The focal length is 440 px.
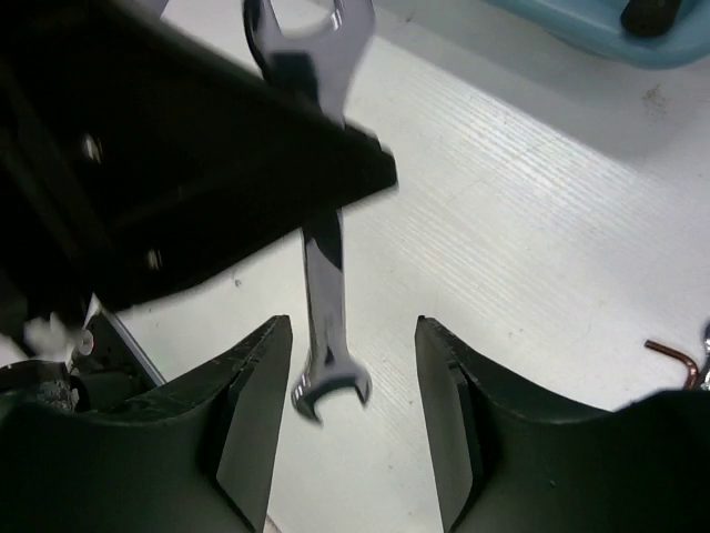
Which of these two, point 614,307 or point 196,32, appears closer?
point 614,307

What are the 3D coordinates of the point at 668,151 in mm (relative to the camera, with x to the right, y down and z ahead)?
(198, -70, 269)

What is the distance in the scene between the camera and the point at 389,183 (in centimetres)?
13.2

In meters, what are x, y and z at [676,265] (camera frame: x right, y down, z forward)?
(0.199, 0.001, 0.264)

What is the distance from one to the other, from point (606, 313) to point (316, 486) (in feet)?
0.859

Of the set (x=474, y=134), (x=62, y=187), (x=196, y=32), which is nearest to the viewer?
(x=62, y=187)

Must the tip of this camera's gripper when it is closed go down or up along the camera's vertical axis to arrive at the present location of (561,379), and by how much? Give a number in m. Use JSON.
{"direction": "down", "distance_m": 0.055}

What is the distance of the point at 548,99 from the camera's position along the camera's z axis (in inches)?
11.93

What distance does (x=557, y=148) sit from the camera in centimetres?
29.8

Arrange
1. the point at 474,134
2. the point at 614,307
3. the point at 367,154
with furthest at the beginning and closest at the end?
1. the point at 474,134
2. the point at 614,307
3. the point at 367,154

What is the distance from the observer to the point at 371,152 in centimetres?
12.4

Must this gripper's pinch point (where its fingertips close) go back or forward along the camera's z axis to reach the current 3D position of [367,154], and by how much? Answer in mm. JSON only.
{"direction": "back", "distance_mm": 25}

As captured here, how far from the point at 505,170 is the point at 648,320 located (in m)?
0.134

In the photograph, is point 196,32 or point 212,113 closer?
point 212,113

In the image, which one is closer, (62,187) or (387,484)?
(62,187)

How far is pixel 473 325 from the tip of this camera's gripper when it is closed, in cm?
19.1

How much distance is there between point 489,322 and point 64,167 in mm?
280

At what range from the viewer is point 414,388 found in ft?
1.093

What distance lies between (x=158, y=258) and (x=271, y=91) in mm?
50

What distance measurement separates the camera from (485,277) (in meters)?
0.315

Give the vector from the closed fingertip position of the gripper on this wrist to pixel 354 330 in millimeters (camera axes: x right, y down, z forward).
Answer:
(3, 33, 210)

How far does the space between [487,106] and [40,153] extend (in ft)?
0.993

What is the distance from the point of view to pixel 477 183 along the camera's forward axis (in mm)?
321

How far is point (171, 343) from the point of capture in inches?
17.73

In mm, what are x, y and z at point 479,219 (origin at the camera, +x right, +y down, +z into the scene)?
(94, -33, 319)

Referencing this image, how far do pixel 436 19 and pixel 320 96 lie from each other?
27.9cm

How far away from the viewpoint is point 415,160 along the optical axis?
13.56 inches
